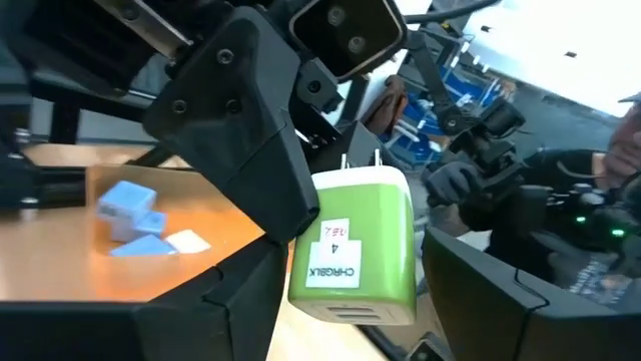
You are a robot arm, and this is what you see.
What's the camera depth reading for the green charger block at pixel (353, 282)?
8.6 centimetres

How far left or right of the fingertips is the green charger block?
left 0.2 centimetres

